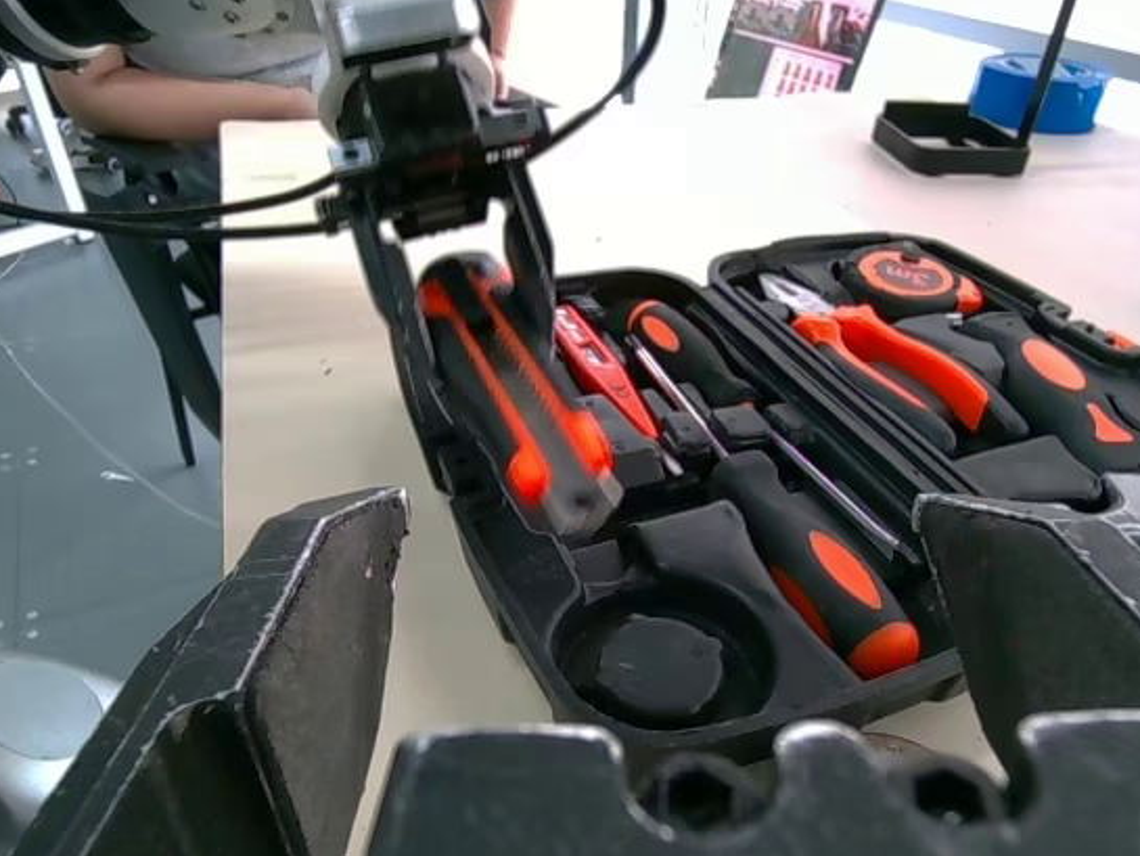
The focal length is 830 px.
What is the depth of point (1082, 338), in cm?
34.6
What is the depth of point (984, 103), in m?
0.714
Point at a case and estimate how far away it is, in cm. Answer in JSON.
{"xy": [653, 631], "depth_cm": 22.8}
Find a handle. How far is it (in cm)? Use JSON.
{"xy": [825, 580], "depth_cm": 23.3}
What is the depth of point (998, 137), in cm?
66.0
